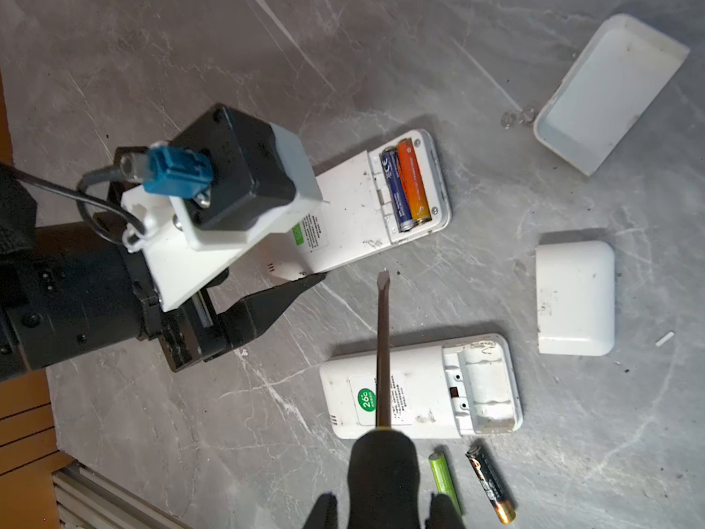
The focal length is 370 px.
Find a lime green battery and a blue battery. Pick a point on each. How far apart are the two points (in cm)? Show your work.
Lime green battery: pixel (437, 459), depth ≈ 23.6 cm
Blue battery: pixel (390, 156), depth ≈ 21.5 cm
Difference across the image ≈ 17.5 cm
Depth difference = 23.6 - 21.5 = 2.1 cm
Total distance = √(difference across the image² + depth difference²) = √(17.5² + 2.1²) = 17.6 cm
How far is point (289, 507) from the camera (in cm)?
32.0
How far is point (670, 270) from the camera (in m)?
0.173
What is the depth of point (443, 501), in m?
0.086
